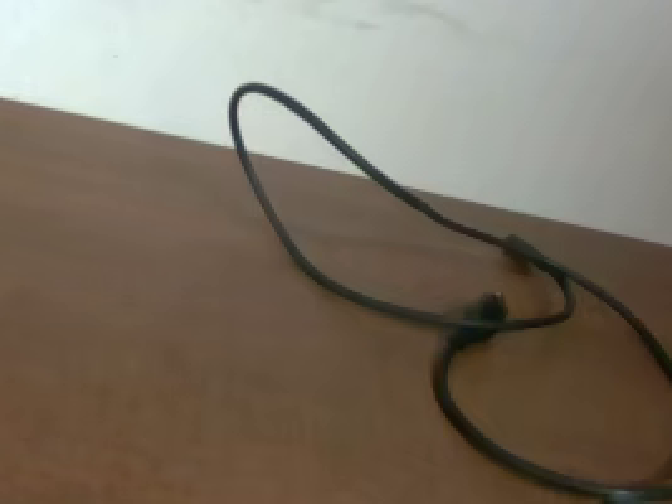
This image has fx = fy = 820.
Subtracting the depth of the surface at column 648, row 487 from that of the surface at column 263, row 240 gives 9.9 centimetres.
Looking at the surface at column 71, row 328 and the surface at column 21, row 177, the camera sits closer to the surface at column 71, row 328.
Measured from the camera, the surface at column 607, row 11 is 60.1 centimetres away.
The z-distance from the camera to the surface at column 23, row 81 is 58.3 centimetres.
